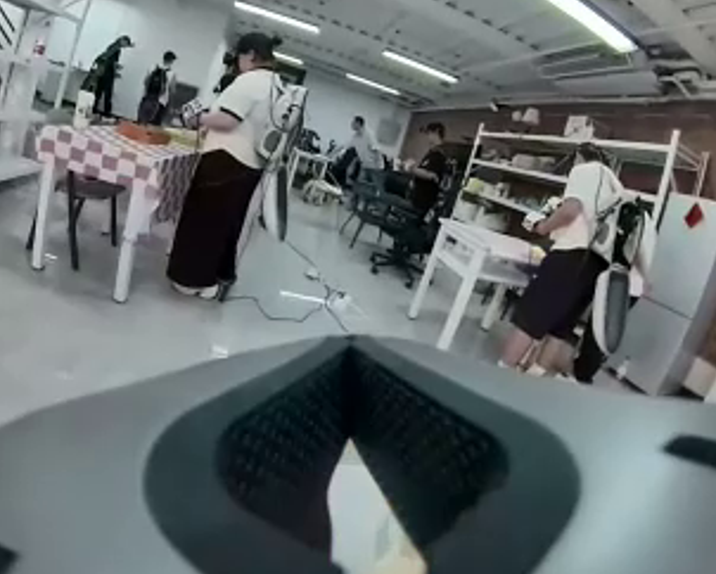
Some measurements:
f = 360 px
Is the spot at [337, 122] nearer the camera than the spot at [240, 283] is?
No
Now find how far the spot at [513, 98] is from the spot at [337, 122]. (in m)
2.41m
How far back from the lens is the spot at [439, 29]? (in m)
3.35m
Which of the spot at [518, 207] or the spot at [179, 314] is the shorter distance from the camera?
The spot at [179, 314]
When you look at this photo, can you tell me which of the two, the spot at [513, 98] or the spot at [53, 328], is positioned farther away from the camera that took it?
The spot at [513, 98]
